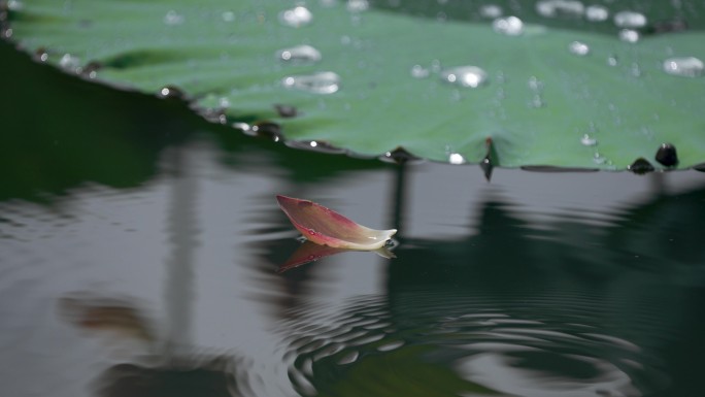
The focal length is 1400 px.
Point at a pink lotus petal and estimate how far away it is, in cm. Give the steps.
Position in the image: (331, 226)
Opposite edges: (276, 199), (383, 244)
Size in pixels = √((383 - 276)² + (244 - 199)²) = 116 px
Actual size ≈ 5.7 cm
Distance from the camera = focal length · actual size / size in pixels = 1400 · 5.7 / 116 = 68.8 cm
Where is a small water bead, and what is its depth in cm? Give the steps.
Position in the image: (314, 83)
Opposite edges: (281, 81), (339, 83)
Size in pixels = √((339 - 281)² + (83 - 81)²) = 58 px
Actual size ≈ 3.6 cm
Distance from the camera = focal length · actual size / size in pixels = 1400 · 3.6 / 58 = 86.9 cm
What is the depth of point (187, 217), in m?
0.712
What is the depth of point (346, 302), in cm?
62.7
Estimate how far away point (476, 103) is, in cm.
83.2
